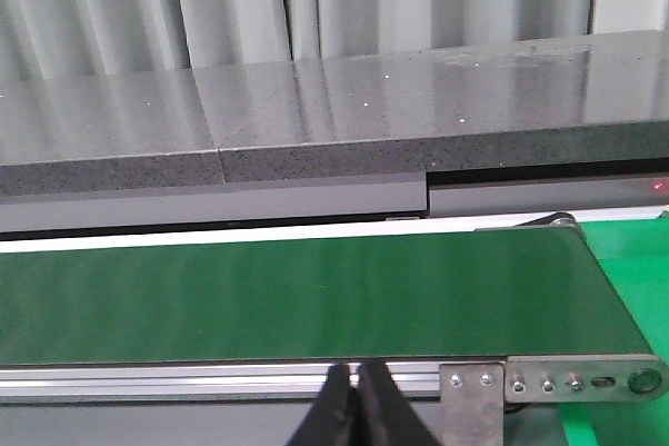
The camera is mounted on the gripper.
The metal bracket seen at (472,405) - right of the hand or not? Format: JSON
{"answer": true}
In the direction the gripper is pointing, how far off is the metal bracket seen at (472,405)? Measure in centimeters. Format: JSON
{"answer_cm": 15.5}
